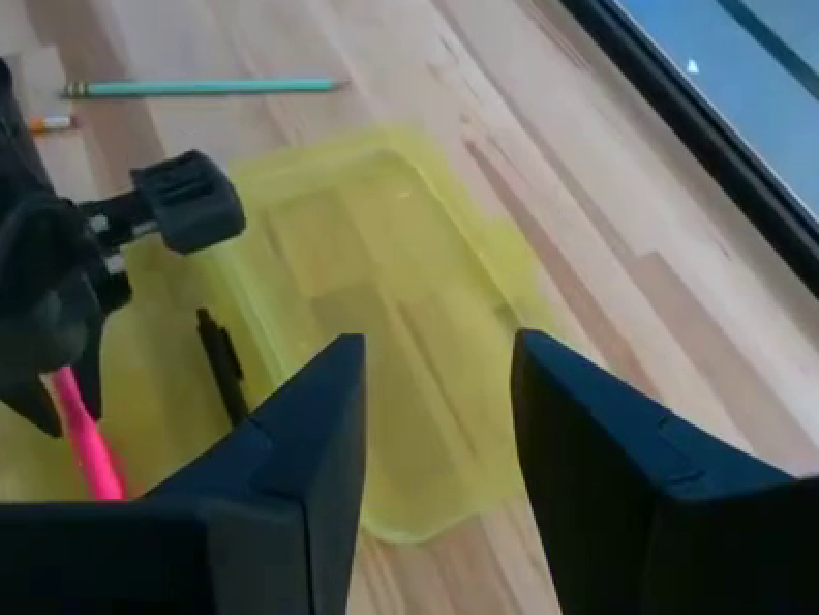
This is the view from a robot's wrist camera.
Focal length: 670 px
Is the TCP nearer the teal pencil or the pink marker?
the pink marker
